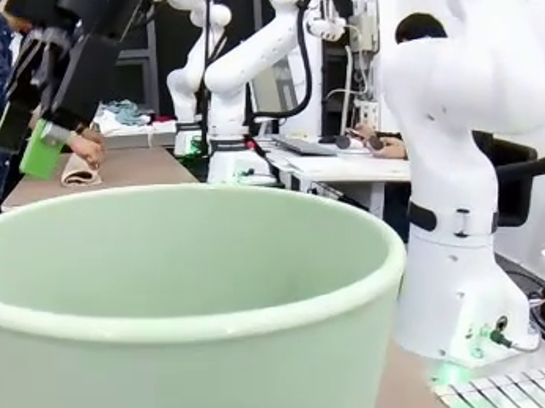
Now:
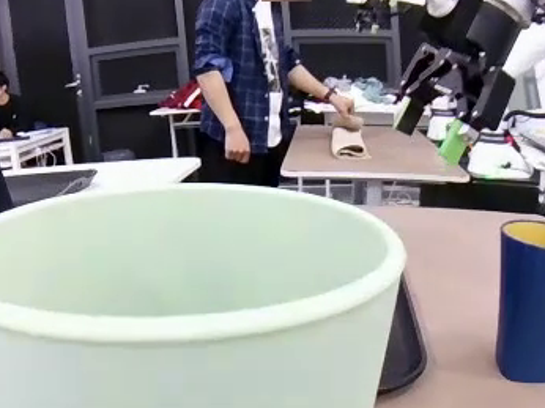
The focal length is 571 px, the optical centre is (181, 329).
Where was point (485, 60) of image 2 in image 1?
[79, 35]
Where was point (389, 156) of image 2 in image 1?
[123, 178]
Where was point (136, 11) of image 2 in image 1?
out of view
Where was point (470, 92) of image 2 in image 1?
[57, 81]
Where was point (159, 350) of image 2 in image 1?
moved
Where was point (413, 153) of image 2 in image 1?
[151, 171]
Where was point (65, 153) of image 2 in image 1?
out of view
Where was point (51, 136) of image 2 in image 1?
out of view
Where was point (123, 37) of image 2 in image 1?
out of view
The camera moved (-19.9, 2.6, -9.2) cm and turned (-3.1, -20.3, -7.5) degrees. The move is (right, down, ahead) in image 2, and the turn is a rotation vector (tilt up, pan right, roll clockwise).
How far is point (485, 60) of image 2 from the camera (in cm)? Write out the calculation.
In image 1: (79, 35)
Lens distortion: too large to triangulate
Depth by eye ≈ 43.7 cm
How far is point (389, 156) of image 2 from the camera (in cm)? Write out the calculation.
In image 1: (123, 178)
Lens distortion: too large to triangulate
Depth by eye ≈ 180.1 cm
